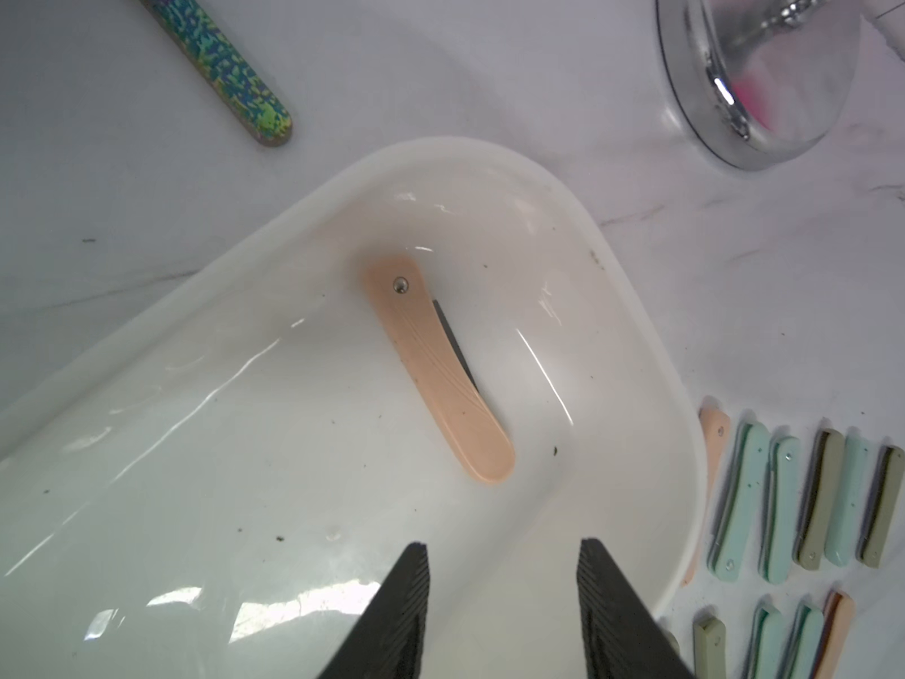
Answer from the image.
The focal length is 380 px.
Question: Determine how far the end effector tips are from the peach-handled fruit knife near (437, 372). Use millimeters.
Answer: 73 millimeters.

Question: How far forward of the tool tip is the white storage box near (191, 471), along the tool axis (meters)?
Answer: 0.031 meters.

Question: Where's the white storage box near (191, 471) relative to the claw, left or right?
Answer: Left.

